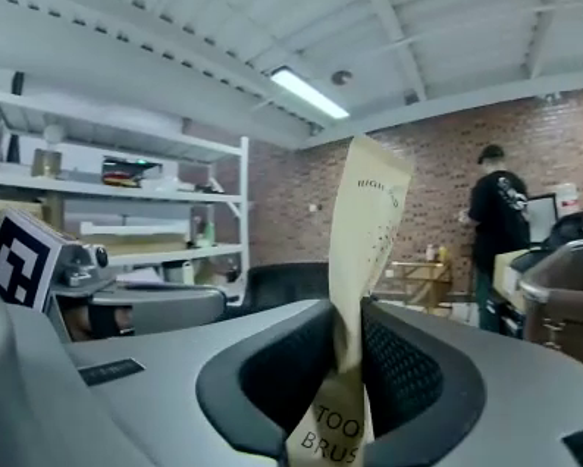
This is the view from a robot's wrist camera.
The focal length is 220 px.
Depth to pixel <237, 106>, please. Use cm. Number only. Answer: 309.9
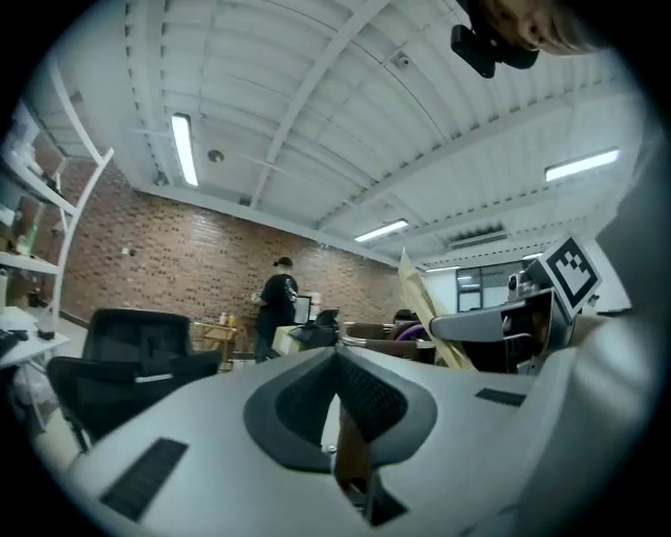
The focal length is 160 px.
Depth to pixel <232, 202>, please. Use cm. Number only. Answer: 300.5
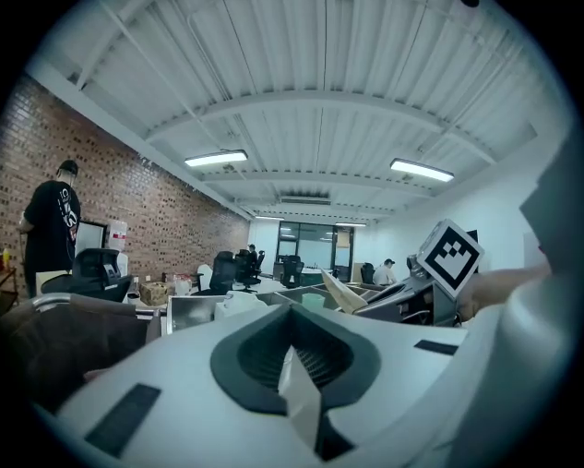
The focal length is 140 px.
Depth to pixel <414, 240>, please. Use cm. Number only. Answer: 351.0
